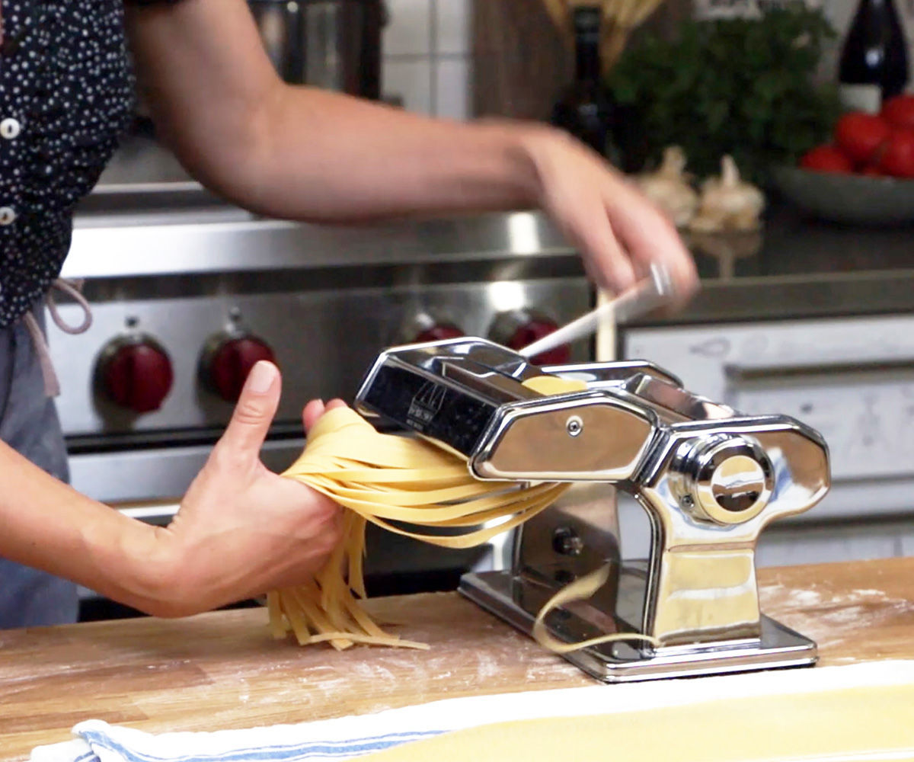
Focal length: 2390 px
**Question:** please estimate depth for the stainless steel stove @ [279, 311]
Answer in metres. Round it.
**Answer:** Approximately 2.02 metres.

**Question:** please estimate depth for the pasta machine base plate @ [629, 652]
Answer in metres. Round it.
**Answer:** Approximately 1.27 metres.

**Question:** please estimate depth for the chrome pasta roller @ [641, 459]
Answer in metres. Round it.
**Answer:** Approximately 1.26 metres.

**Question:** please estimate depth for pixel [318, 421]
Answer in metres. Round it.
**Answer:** Approximately 1.35 metres.

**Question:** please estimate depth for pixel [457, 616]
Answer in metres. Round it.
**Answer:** Approximately 1.36 metres.

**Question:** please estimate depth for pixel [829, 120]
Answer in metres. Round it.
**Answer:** Approximately 2.41 metres.

